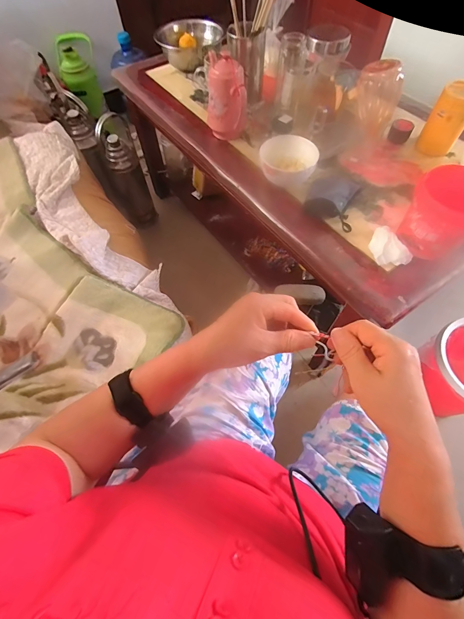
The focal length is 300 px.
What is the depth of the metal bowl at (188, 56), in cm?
98.9
